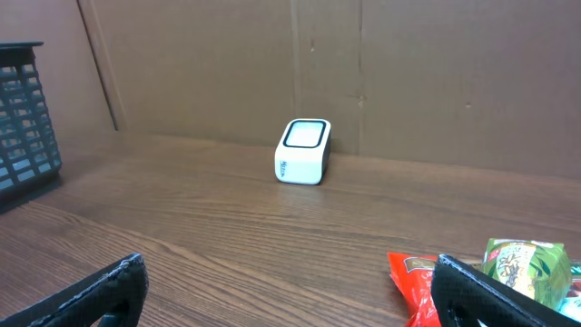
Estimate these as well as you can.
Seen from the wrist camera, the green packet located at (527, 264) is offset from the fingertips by eighteen centimetres to the right.
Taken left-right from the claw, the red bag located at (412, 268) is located twelve centimetres to the right.
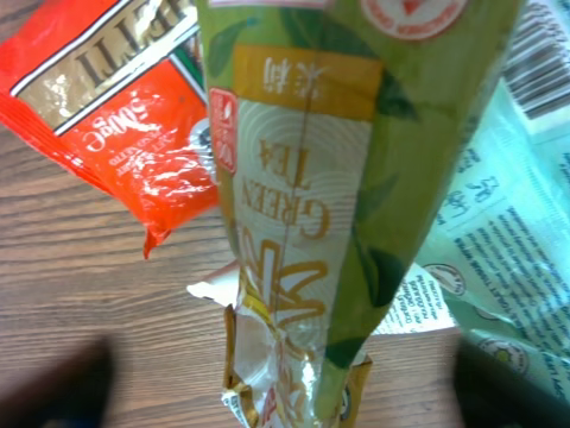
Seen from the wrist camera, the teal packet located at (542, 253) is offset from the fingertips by seven centimetres to the right.
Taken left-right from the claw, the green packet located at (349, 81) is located one centimetre to the right.
